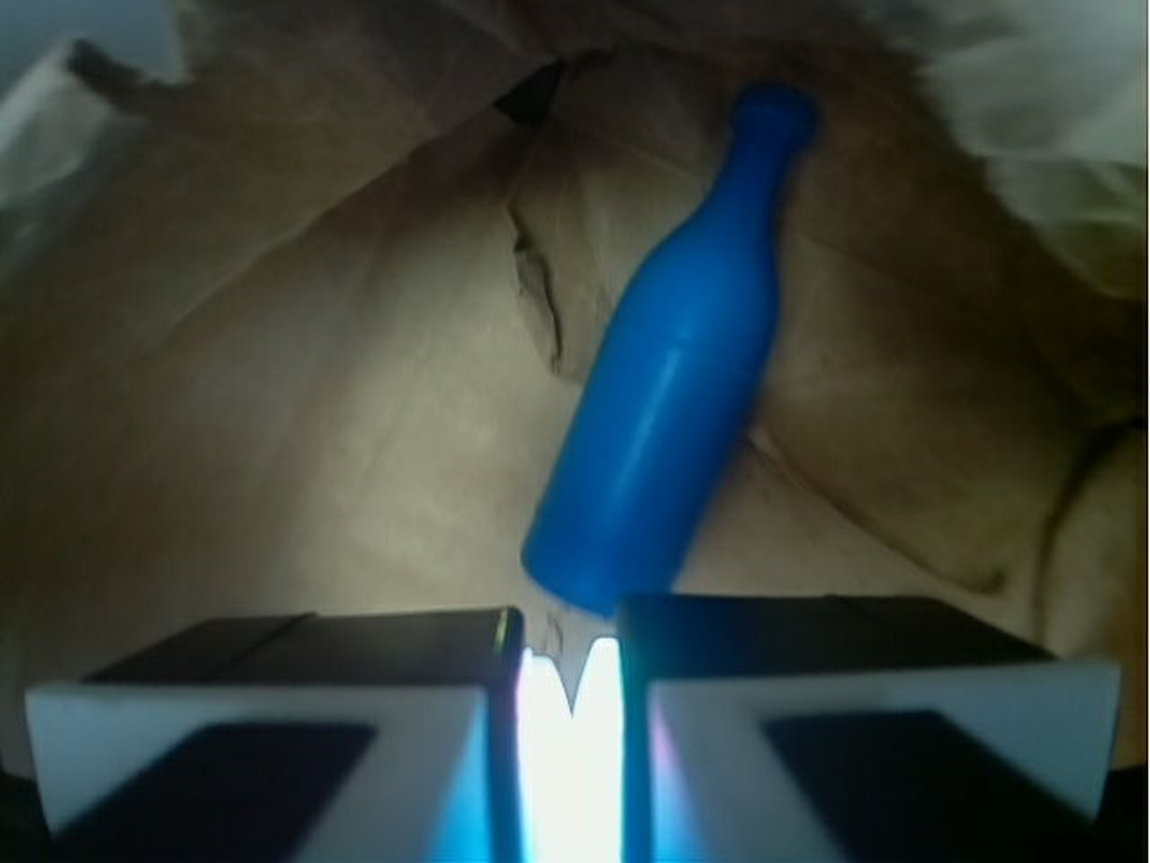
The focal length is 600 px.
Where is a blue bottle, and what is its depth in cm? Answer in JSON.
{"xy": [676, 378], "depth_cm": 11.0}
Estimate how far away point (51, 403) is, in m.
0.096
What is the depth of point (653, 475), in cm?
11.2
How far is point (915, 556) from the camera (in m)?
0.137
